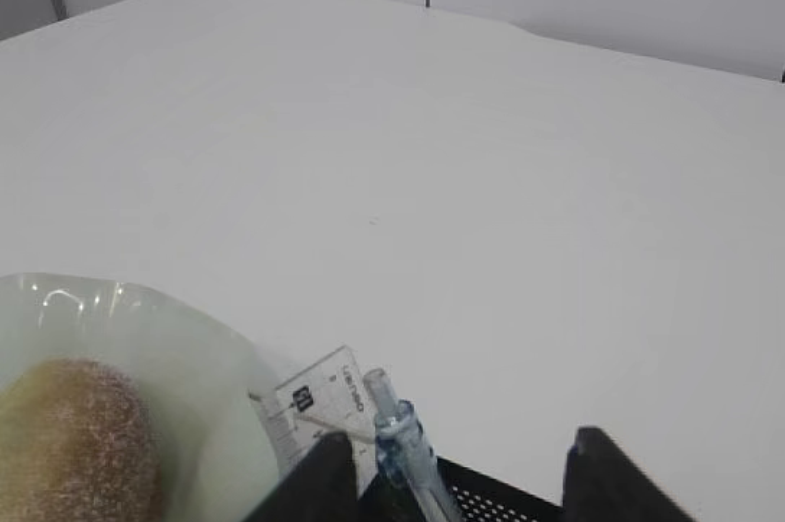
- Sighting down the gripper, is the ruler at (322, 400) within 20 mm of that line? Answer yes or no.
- No.
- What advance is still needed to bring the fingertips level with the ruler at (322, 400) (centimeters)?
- About 4.3 cm.
